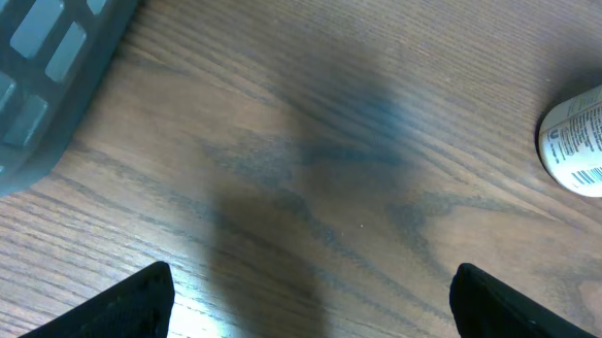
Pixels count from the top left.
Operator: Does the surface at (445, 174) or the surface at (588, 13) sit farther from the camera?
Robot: the surface at (588, 13)
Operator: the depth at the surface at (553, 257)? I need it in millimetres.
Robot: 206 mm
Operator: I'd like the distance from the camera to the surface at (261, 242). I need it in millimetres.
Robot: 185 mm
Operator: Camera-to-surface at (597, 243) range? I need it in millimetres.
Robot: 212 mm
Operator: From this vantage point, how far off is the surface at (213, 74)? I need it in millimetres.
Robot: 200 mm
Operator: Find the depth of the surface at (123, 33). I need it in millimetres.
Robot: 193 mm
